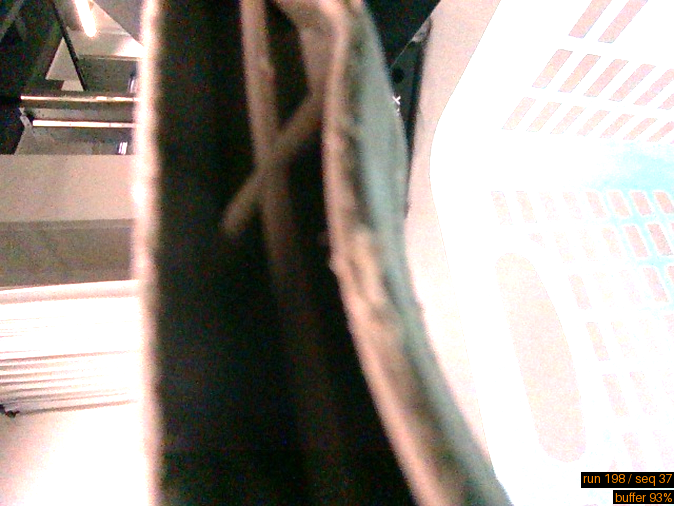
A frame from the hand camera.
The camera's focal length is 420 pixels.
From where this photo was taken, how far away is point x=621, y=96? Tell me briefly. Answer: 224 mm or so.
